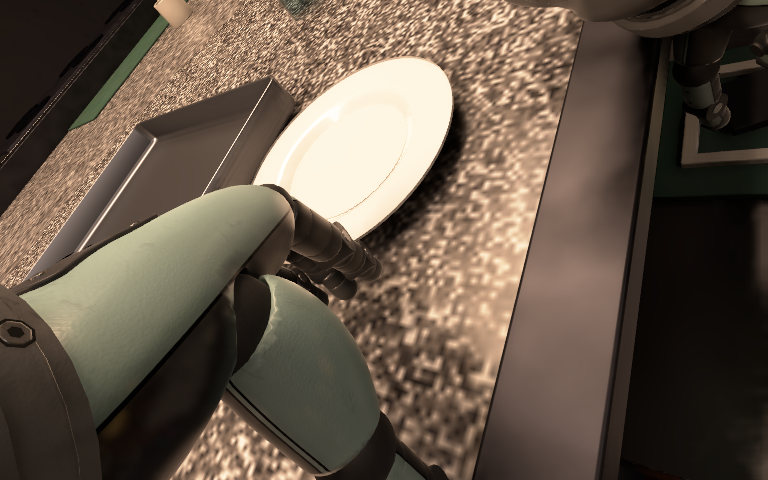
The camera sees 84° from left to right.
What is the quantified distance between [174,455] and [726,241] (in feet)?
1.40

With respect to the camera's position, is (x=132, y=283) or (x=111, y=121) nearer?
(x=132, y=283)

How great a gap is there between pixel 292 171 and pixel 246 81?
266 millimetres

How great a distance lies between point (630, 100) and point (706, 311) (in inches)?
9.10

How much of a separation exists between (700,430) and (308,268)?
0.30 meters

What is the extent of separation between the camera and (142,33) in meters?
1.27

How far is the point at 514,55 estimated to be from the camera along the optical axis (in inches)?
10.65

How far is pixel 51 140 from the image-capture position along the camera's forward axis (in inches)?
43.51

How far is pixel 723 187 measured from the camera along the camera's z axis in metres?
0.36

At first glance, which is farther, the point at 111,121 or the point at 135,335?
the point at 111,121

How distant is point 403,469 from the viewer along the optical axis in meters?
0.11

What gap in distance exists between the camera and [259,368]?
3.29 inches

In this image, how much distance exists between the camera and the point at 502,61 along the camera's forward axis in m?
0.27

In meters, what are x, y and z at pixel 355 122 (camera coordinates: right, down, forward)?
(-0.022, -0.090, 0.326)

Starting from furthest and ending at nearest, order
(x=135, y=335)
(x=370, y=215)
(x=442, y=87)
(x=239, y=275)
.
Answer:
(x=442, y=87)
(x=370, y=215)
(x=239, y=275)
(x=135, y=335)

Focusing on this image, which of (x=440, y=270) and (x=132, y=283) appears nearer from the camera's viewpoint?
(x=132, y=283)

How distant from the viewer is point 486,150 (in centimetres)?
24.1

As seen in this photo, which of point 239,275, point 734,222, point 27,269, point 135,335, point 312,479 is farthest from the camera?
point 27,269

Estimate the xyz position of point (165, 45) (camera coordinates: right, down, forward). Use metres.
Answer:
(-0.513, -0.457, 0.996)

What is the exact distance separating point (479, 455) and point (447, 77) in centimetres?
21.8

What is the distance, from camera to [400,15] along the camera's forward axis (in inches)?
15.38

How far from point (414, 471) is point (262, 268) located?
67mm

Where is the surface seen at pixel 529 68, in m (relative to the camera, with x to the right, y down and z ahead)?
(0.088, -0.104, 0.256)
